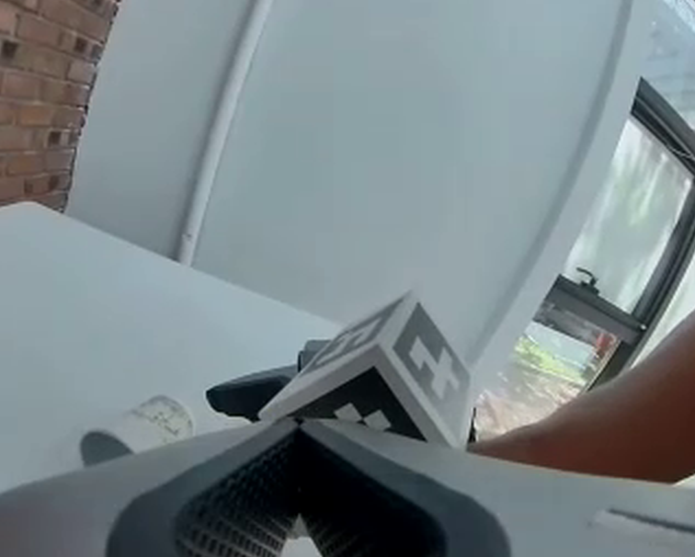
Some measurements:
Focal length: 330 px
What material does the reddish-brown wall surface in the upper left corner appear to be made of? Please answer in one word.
Brick
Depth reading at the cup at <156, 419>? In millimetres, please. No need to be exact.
227
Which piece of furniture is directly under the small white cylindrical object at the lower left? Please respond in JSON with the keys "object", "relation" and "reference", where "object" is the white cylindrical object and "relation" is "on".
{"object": "white cylindrical object", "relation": "on", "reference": "white table"}
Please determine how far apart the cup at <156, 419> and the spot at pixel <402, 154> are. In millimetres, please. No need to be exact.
745
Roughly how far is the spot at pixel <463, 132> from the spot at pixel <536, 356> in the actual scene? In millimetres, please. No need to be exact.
1712
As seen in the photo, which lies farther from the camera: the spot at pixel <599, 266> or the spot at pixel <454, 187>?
spot at pixel <599, 266>
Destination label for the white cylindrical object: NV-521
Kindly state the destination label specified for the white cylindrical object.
Label NV-521
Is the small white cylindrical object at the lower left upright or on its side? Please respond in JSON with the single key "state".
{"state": "on its side"}
